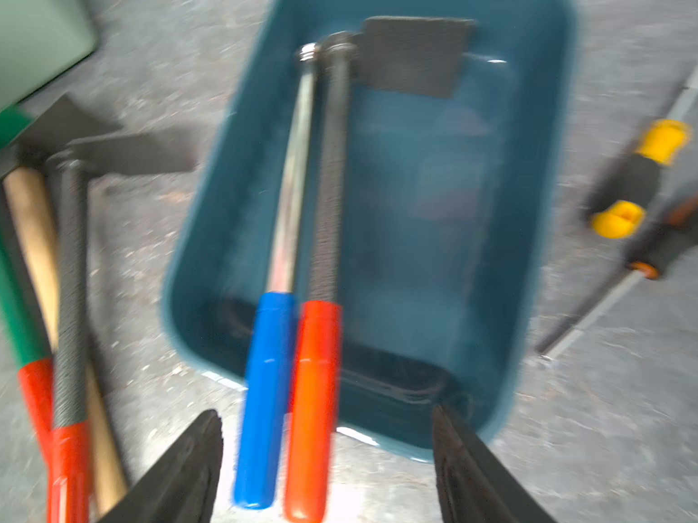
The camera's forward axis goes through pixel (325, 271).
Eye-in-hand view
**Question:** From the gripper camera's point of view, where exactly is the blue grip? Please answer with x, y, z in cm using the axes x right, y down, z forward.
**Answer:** (-3.2, 4.9, 19.0)

